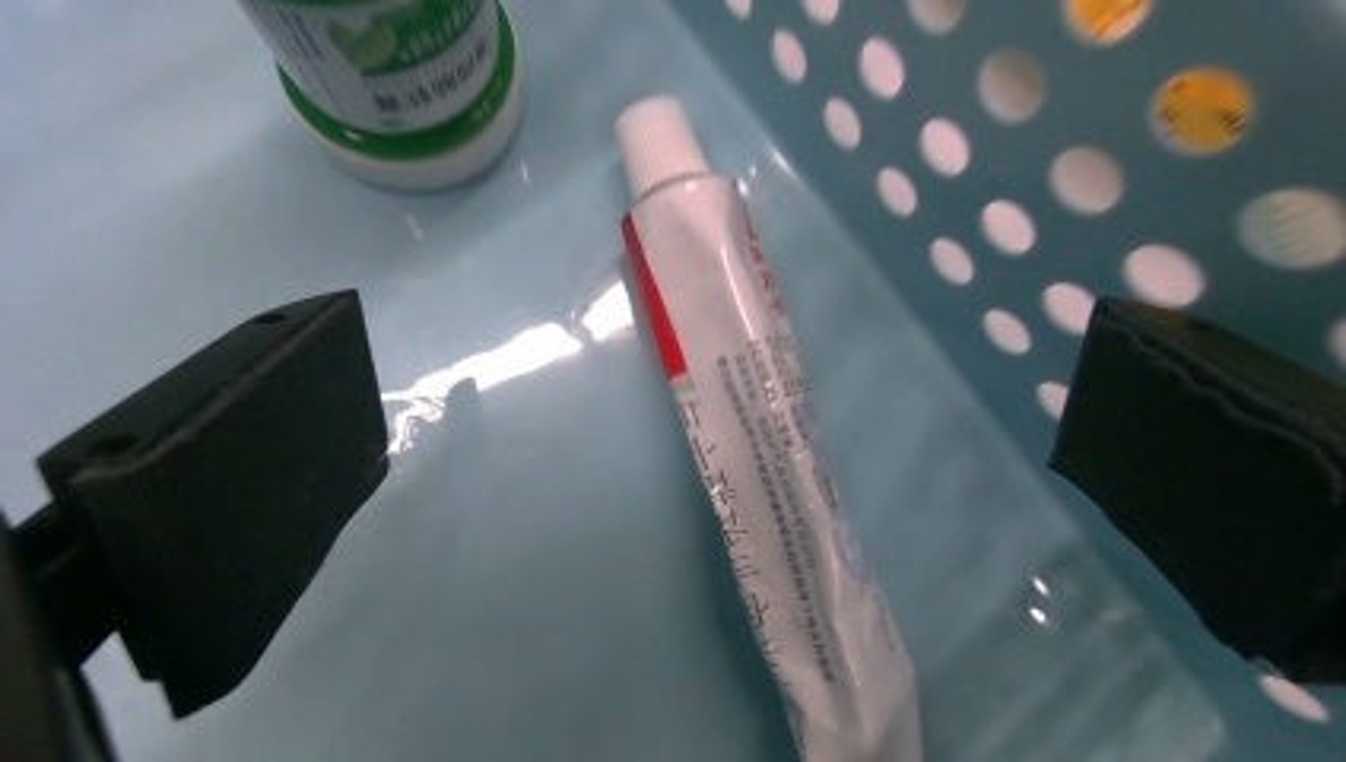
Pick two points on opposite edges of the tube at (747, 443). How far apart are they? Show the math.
True span ~ 2.0 cm
Endpoints: (695, 462), (812, 420)
Span in the image = sqrt((812 - 695)**2 + (462 - 420)**2) = 124 px
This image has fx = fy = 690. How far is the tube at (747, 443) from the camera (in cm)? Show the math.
Depth = focal length * true span / span in the image = 690 * 2.0 / 124 = 11.1 cm
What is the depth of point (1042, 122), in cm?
8.4
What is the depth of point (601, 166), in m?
0.133
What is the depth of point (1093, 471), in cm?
7.7
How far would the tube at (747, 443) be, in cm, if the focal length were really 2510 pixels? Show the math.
Depth = focal length * true span / span in the image = 2510 * 2.0 / 124 = 40.5 cm
